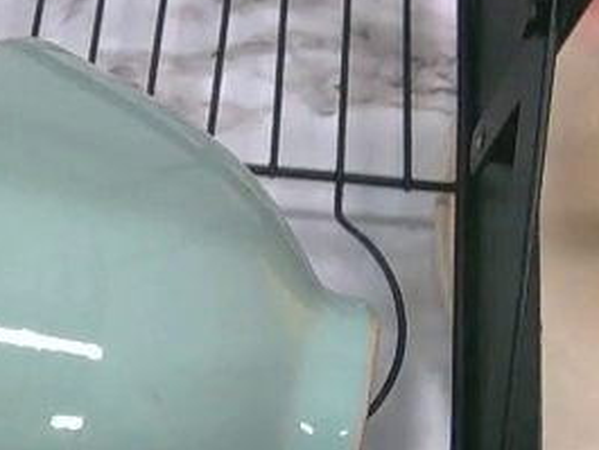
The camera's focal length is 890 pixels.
**Is the spot at pixel (457, 195) set back farther from the camera than the spot at pixel (270, 236)? Write 1 for yes and 0 for no.**
1

**Which is farther from the spot the photo was taken from, the spot at pixel (457, 378) or the spot at pixel (37, 211)?**
the spot at pixel (457, 378)

**What's the camera depth reading for the spot at pixel (229, 362)? A rough figure will do.**
around 0.11 metres

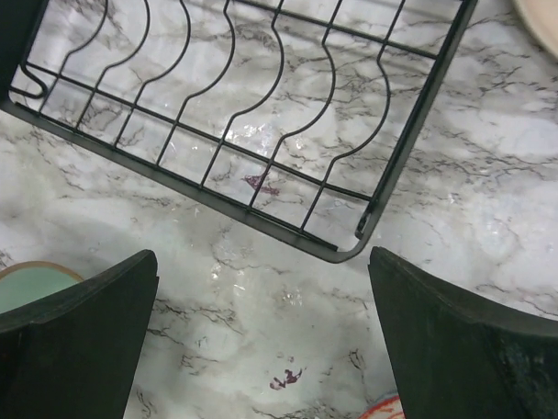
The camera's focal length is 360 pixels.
**Is the spot at pixel (184, 94) set back farther from the camera than the spot at pixel (407, 239)? Write 1 for yes and 0 for no.**
1

**Which is farther from the spot the photo was taken from, the spot at pixel (543, 90) or the spot at pixel (2, 338)?**
the spot at pixel (543, 90)

**What's the camera depth reading for the spot at pixel (29, 339)? A rough figure will do.**
around 0.07 metres

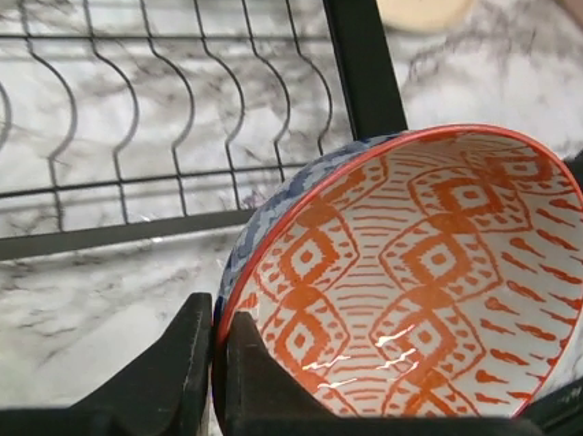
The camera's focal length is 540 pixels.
**Is the spot at pixel (115, 280) set back farther from the camera than the spot at pixel (189, 406)? Write 1 for yes and 0 for no.**
1

**Which is farther from the spot the photo was taken from, the spot at pixel (478, 269) or the spot at pixel (175, 231)?**
the spot at pixel (175, 231)

**What's the camera depth reading for the spot at pixel (149, 204)? A rough figure will do.**
around 0.33 metres

